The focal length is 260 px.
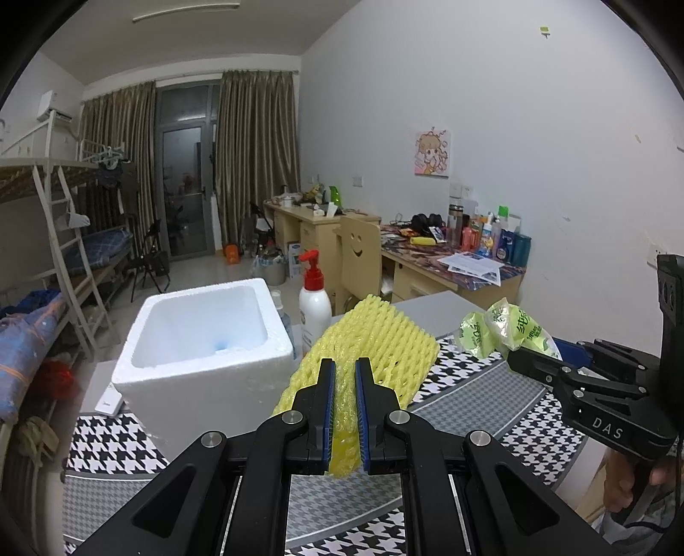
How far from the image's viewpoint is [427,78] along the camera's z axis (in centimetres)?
120.7

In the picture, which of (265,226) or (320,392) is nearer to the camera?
(320,392)

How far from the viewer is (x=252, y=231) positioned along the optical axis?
10.222 feet

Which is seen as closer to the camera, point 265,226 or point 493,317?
point 493,317

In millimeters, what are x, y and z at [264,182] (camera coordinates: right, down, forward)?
(-1124, -1628, 3361)

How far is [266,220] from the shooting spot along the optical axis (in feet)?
9.786

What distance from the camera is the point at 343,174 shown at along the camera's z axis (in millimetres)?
2433

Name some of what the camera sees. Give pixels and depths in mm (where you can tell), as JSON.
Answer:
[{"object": "yellow foam net", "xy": [368, 342]}, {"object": "green packet", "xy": [500, 329], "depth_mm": 158}, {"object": "white foam box", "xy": [201, 342], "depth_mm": 335}, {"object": "tabletop", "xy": [479, 394], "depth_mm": 369}]

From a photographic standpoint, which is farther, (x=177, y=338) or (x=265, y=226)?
(x=265, y=226)

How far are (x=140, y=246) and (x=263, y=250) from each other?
190.5 cm

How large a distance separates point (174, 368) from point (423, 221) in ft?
4.566

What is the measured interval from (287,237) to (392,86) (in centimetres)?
176.1

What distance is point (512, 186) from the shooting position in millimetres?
1013

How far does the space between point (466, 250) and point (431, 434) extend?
126.8cm

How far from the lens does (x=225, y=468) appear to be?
0.059 metres

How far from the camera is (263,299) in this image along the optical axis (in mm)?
298

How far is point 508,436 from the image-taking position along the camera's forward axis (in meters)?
0.284

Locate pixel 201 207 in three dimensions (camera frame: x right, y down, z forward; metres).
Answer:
(-2.040, -1.294, 3.227)
